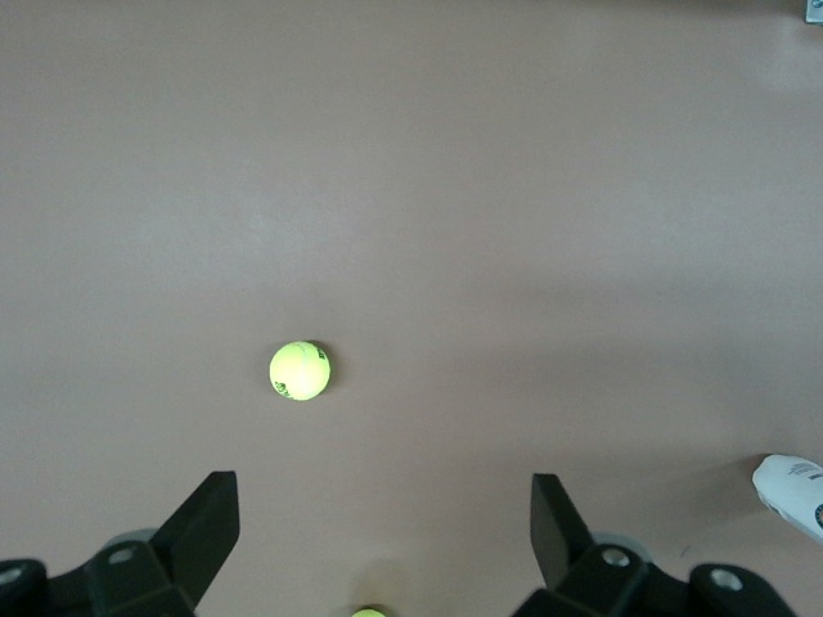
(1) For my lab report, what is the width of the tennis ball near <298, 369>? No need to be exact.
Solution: 7 centimeters.
